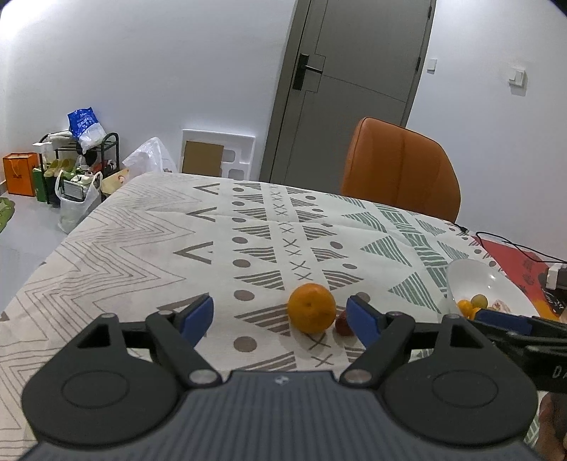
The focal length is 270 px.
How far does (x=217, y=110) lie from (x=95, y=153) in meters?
0.896

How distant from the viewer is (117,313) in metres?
0.186

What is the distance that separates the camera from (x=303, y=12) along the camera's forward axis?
1141mm

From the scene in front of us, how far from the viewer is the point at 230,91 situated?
1402 mm

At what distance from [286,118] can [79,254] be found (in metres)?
1.516

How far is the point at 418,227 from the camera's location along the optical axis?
1.533ft

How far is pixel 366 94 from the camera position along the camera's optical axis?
144.7 centimetres

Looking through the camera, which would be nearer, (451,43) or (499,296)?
(499,296)

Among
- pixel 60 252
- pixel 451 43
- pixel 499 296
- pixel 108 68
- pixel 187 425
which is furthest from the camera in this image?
pixel 108 68

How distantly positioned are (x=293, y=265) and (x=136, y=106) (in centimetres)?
167.9

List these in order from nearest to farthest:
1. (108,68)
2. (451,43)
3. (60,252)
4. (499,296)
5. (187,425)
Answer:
(187,425) → (60,252) → (499,296) → (451,43) → (108,68)

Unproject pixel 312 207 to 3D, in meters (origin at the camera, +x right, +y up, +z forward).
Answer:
(0.051, 0.048, 0.431)

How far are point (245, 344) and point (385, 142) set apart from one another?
2.334 ft

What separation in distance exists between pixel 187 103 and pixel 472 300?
1.677m

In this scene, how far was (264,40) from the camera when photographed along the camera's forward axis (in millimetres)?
1242

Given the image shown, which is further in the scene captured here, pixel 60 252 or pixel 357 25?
pixel 357 25

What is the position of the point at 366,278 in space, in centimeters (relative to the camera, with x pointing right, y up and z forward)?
(10.0, -4.9, 29.7)

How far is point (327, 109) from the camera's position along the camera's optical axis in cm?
149.7

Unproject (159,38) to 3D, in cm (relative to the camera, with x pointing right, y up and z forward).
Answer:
(-74.8, 121.9, 114.5)

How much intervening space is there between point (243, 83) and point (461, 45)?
1343 millimetres

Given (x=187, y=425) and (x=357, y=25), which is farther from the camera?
(x=357, y=25)

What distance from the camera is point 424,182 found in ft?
2.546

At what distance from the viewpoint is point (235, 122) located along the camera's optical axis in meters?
1.514
